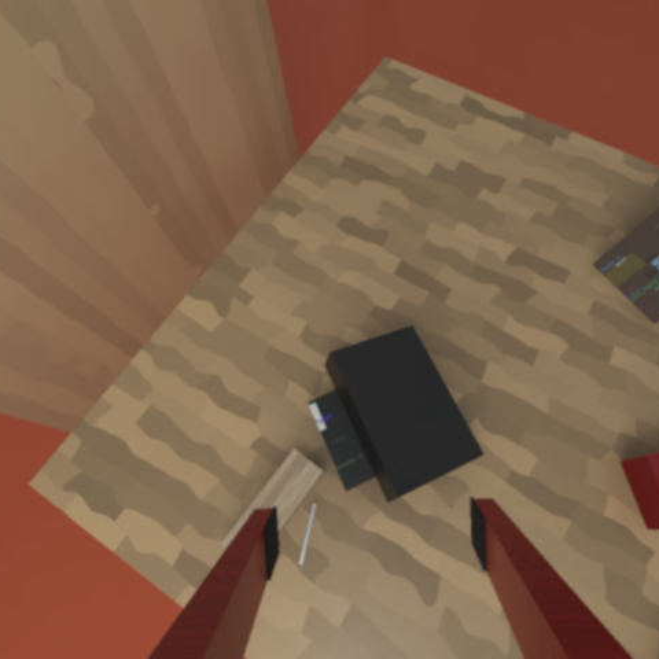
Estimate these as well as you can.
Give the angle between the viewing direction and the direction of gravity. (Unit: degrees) 23
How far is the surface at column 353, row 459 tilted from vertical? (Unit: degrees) 90
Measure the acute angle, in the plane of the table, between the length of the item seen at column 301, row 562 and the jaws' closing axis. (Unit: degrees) 76
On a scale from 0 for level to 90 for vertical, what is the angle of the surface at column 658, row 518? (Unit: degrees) 90
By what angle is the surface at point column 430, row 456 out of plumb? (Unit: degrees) 73
